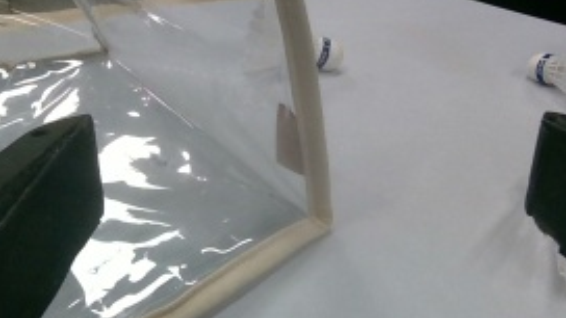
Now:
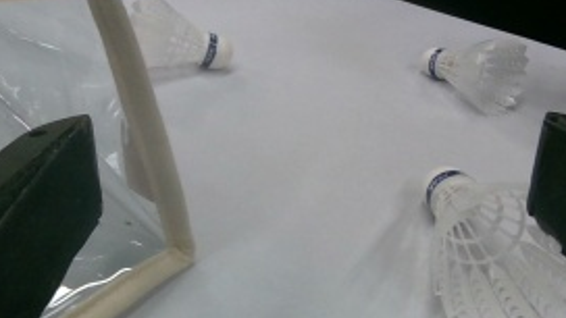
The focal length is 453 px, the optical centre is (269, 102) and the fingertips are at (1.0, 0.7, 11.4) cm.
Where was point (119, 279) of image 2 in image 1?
[272, 237]
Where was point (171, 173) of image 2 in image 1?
[322, 148]
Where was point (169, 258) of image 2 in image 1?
[311, 225]
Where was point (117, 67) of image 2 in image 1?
[291, 56]
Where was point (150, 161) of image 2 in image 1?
[307, 137]
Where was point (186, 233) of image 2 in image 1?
[327, 204]
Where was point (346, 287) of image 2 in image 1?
[469, 263]
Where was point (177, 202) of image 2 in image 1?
[324, 175]
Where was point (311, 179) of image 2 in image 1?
[427, 170]
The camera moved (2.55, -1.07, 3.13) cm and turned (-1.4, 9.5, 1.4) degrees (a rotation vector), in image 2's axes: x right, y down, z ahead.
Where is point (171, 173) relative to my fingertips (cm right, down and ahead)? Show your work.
Same point in image 1: (322, 148)
Lens distortion: small
Corrected for the turn = (322, 148) rotated by (1.4, -9.5, -1.4) degrees = (248, 136)
Shift in x = 248 - 171 = 77 px
Pixels from centre = 248 - 269 = -21 px
Depth = (focal length * move right - pixels from centre * move ahead) / shift = (453 * 2.55 - (-21) * 3.13) / 77 = (1155.15 - (-65.73)) / 77 = 1220.88 / 77 = 15.9 cm
Right of the camera = (x - centre x) * depth / focal length = (171 - 269) * 15.9 / 453 = -3.4 cm
Down from the camera = (y - centre y) * depth / focal length = (173 - 102) * 15.9 / 453 = 2.5 cm
Offset = (right, down, depth) - fingertips = (-3.4, 2.5, 15.9) - (1.0, 0.7, 11.4) = (-4.4, 1.8, 4.5) cm
Would the fingertips close on that exact spot? no
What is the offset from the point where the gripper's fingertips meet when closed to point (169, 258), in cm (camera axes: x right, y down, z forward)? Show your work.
Same point in image 1: (311, 225)
Lens distortion: small
Corrected for the turn = (311, 225) rotated by (1.4, -9.5, -1.4) degrees = (239, 213)
Shift in x = 239 - 169 = 70 px
Pixels from centre = 239 - 269 = -30 px
Depth = (focal length * move right - pixels from centre * move ahead) / shift = (453 * 2.55 - (-30) * 3.13) / 70 = (1155.15 - (-93.9)) / 70 = 1249.05 / 70 = 17.8 cm
Right of the camera = (x - centre x) * depth / focal length = (169 - 269) * 17.8 / 453 = -3.9 cm
Down from the camera = (y - centre y) * depth / focal length = (258 - 102) * 17.8 / 453 = 6.1 cm
Offset = (right, down, depth) - fingertips = (-3.9, 6.1, 17.8) - (1.0, 0.7, 11.4) = (-4.9, 5.4, 6.4) cm
Would the fingertips close on that exact spot? no
